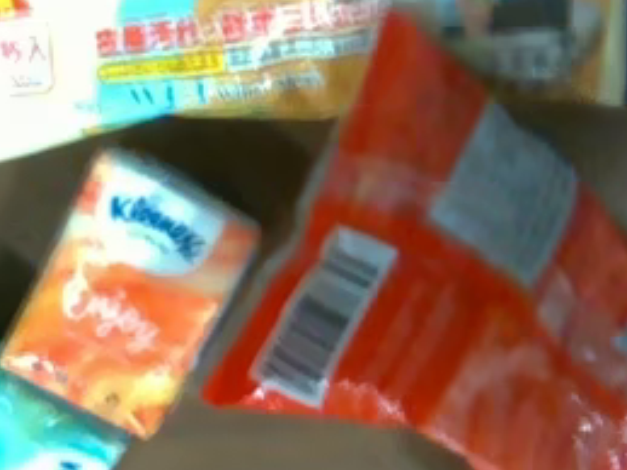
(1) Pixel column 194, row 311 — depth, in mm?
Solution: around 229 mm
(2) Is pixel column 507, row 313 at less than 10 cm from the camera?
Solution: no
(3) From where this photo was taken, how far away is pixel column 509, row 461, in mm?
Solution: around 222 mm
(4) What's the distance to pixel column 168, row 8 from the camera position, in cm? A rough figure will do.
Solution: around 21 cm
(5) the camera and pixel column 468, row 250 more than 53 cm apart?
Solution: no
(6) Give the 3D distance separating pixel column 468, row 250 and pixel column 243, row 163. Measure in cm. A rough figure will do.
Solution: around 7 cm
